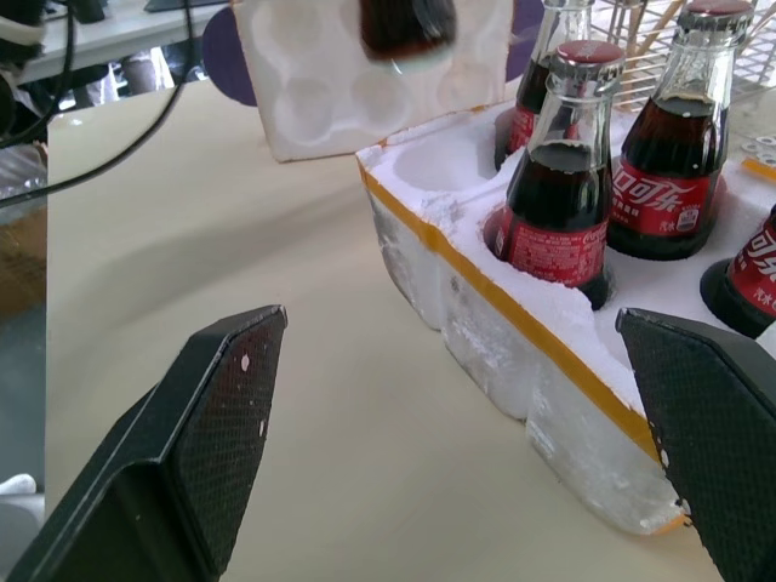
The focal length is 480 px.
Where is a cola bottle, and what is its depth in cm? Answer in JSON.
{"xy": [674, 148], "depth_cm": 22.6}
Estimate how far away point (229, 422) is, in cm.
7.2
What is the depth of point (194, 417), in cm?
6.2
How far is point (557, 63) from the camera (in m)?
0.185
